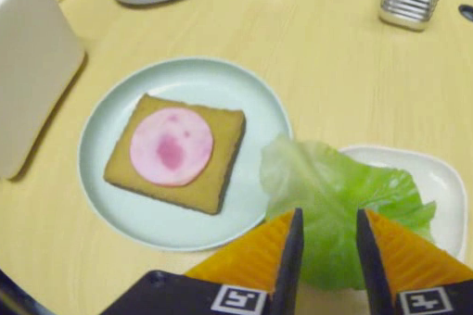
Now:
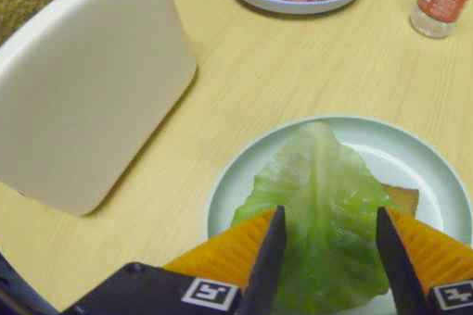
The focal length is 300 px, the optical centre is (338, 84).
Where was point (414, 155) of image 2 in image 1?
[237, 80]
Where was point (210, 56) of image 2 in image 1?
[96, 45]
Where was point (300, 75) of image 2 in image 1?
[159, 43]
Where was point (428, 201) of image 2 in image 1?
[258, 118]
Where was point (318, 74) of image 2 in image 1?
[172, 40]
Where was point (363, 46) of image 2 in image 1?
[211, 14]
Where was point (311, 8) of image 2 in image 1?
out of view
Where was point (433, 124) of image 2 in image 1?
[267, 59]
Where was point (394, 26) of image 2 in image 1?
out of view
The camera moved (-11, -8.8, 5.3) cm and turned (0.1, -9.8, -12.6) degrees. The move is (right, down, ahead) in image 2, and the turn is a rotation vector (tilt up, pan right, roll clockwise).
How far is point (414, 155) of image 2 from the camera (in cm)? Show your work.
Same point in image 1: (237, 80)
Lens distortion: too large to triangulate
Depth ≈ 24.0 cm
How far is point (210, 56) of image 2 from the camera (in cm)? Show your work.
Same point in image 1: (96, 45)
Lens distortion: too large to triangulate
Depth ≈ 29.8 cm
